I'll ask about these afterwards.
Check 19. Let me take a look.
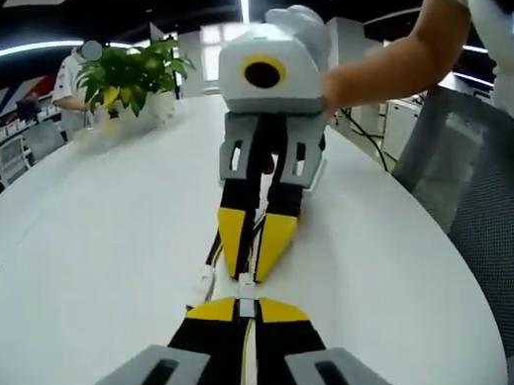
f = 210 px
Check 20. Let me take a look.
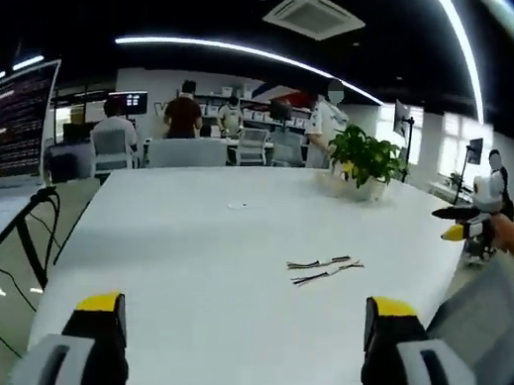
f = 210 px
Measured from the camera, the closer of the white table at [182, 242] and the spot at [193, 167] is the white table at [182, 242].
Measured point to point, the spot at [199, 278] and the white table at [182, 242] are five inches apart.
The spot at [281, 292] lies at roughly twelve inches from the camera.
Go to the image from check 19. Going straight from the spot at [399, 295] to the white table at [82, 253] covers eleven inches.
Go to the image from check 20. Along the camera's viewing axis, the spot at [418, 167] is one hundred seventy-one inches out.
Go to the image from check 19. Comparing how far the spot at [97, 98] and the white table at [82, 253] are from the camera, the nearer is the white table at [82, 253].
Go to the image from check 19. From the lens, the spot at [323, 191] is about nine inches away.
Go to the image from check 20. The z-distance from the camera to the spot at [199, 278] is thirteen inches.
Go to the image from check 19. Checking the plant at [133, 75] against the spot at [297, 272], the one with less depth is the spot at [297, 272].
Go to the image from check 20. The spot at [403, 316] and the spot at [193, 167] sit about forty-eight inches from each other.
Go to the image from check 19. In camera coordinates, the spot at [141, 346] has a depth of three inches.
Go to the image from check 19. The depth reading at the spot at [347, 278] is five inches.
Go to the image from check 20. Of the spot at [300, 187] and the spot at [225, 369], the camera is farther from the spot at [300, 187].
